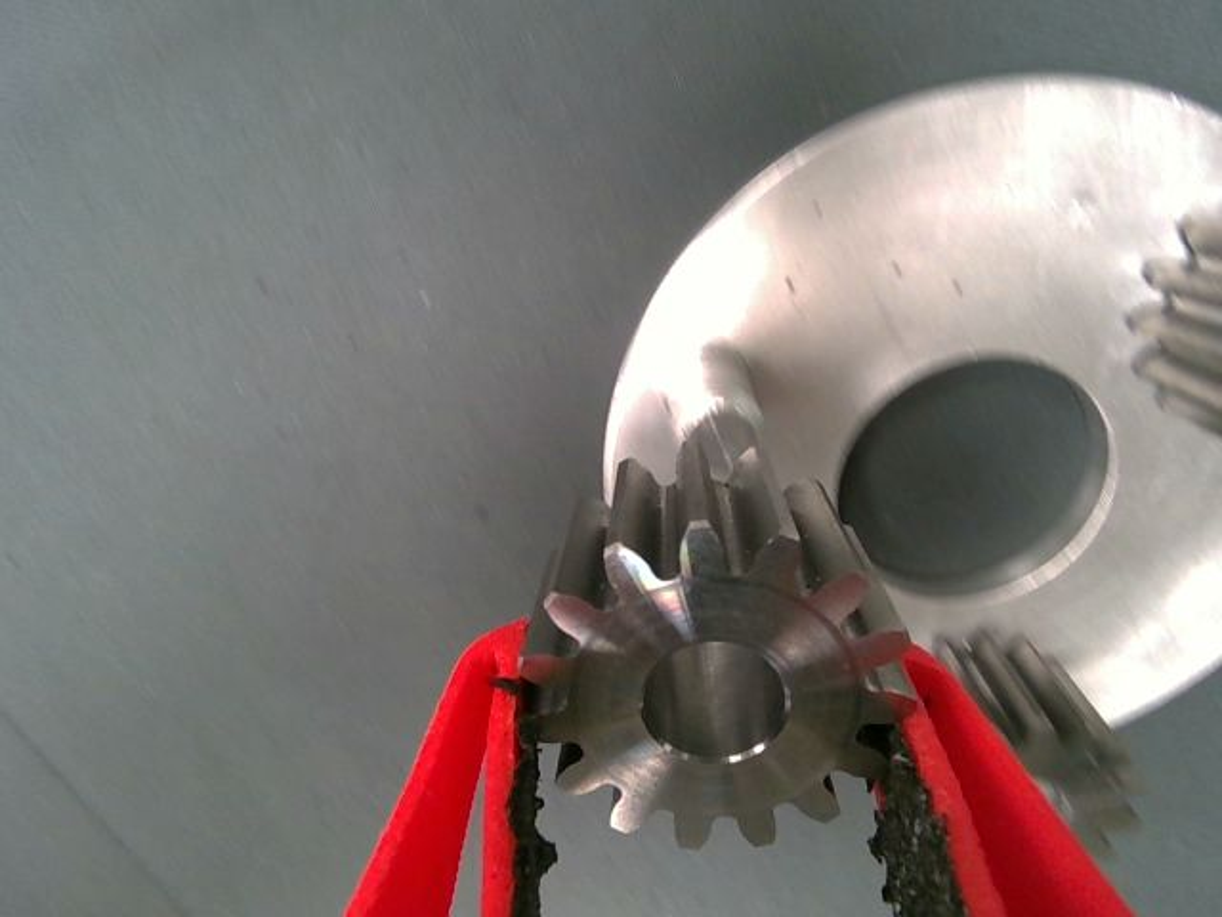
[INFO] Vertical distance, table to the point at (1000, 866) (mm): 94
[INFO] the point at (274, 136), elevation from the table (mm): 0
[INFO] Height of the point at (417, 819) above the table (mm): 95
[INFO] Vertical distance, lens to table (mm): 142
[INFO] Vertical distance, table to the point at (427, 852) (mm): 97
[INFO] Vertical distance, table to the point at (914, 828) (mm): 88
